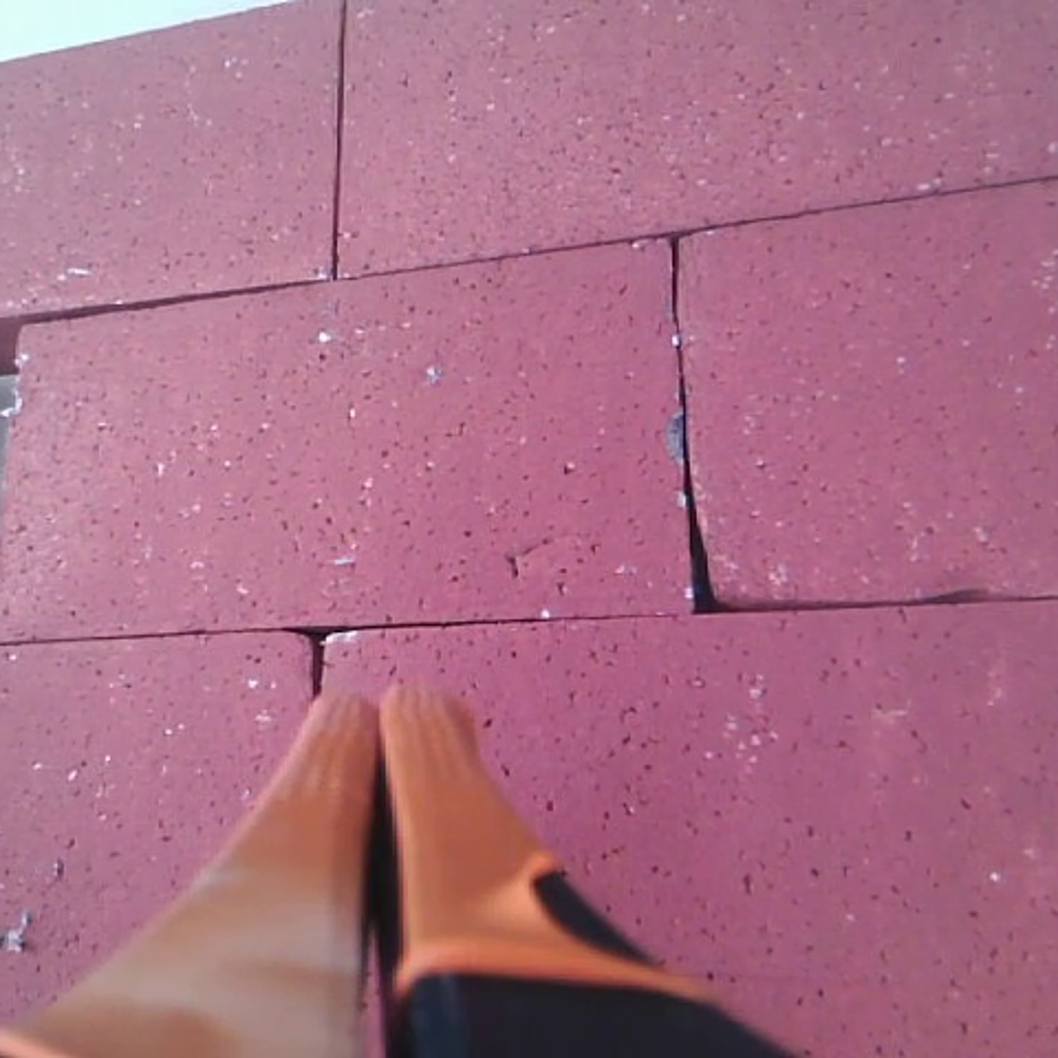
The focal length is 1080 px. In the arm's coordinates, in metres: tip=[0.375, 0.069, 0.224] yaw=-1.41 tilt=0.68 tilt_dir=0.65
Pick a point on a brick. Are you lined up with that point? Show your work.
Brick: at (829, 810)
Going straight down, the gripper lands at: (625, 758)
Error right in the image ≈ 0.051 m
Error up in the image ≈ -0.011 m
Image right, in the arm's axes = (cos(yaw), sin(yaw)) = (cos(-1.41), sin(-1.41)) = (0.160, -0.987)
Image up, in the arm's axes = (-sin(yaw), cos(yaw)) = (0.987, 0.160)
Move = error right × image right + error up × image up = 0.051 × (0.160, -0.987) + (-0.011) × (0.987, 0.160) = (-0.003, -0.052) m
Target = tip + move = (0.375, 0.069) + (-0.003, -0.052) = (0.372, 0.017) m
Distance to move = √((-0.003)² + (-0.052)²) = 0.052 m
Lined up (within 0.02 m)? 0.052 ≥ 0.02, so no
